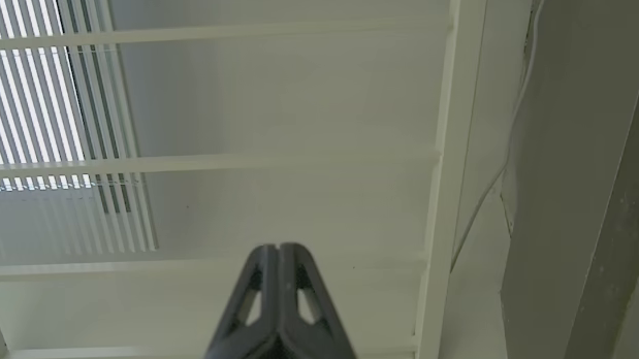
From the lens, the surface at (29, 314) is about 95.5 centimeters away.
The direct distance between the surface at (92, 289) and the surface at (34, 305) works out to 12.4 centimeters.
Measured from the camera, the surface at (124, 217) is 101.9 centimeters away.
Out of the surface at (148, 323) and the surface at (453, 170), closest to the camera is the surface at (453, 170).
